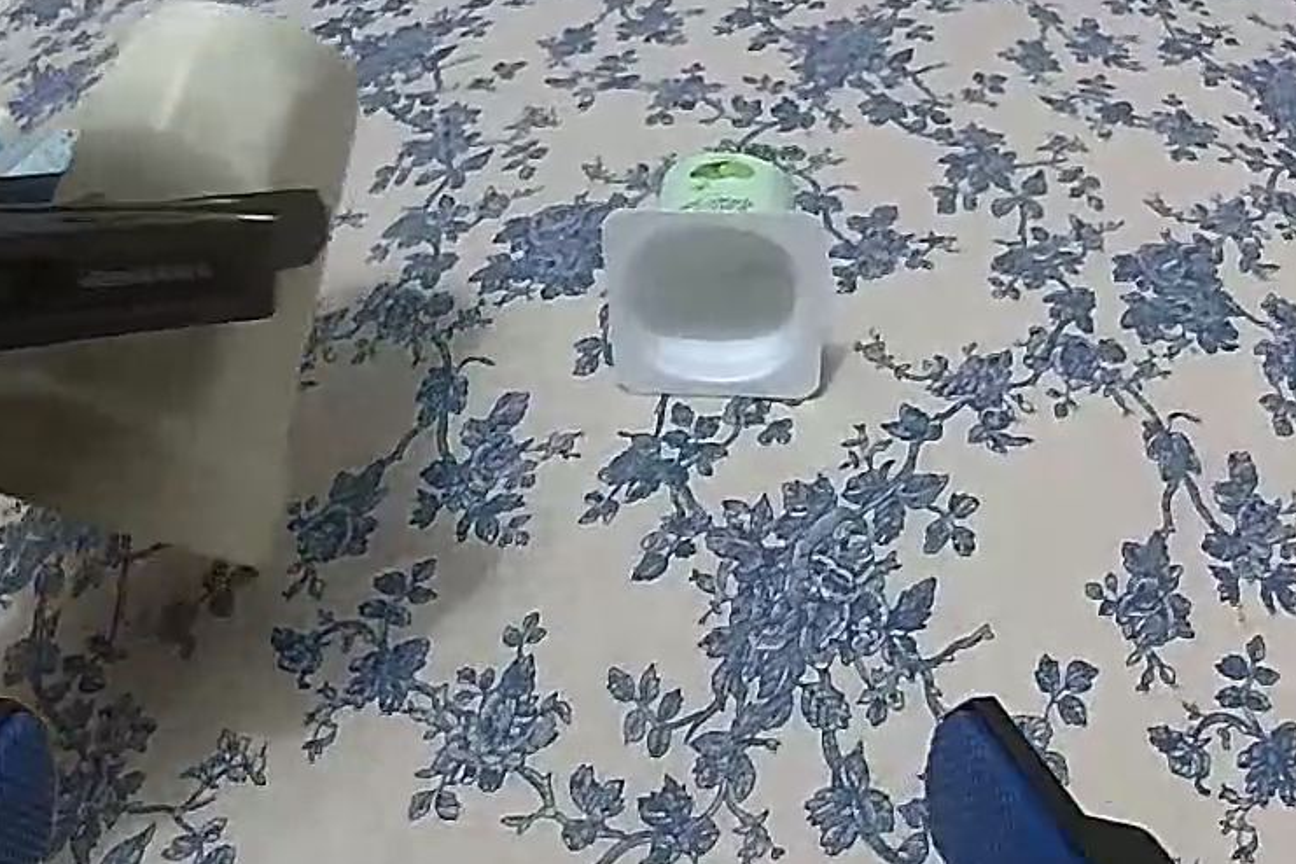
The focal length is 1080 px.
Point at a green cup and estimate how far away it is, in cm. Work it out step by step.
Position in the image: (717, 285)
Opposite edges: (606, 281), (831, 281)
Size in the image = 831 - 606 = 225 px
Physical size: about 6.5 cm
Distance from the camera = focal length * physical size / size in the image = 1080 * 6.5 / 225 = 31.2 cm
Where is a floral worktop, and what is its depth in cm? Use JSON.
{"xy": [849, 635], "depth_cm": 25.5}
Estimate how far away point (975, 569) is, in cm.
26.2
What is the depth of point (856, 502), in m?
0.285
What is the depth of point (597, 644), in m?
0.268
